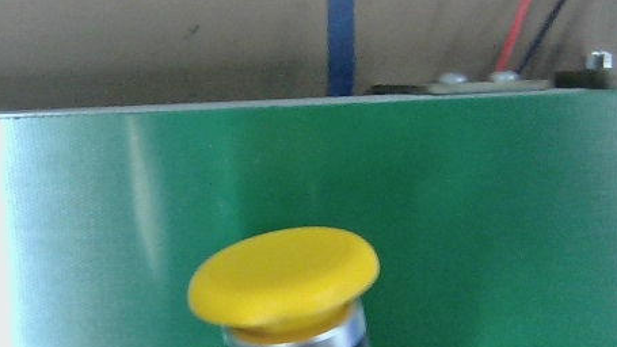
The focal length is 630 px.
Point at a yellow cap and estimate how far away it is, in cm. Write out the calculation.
Location: (280, 286)
Endpoints: (189, 294), (375, 277)
Apparent size = sqrt((375 - 189)^2 + (294 - 277)^2) = 187 px
True size: about 4.1 cm
Distance = focal length * true size / apparent size = 630 * 4.1 / 187 = 13.8 cm
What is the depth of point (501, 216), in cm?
17.9
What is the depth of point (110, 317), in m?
0.181
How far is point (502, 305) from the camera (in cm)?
18.2
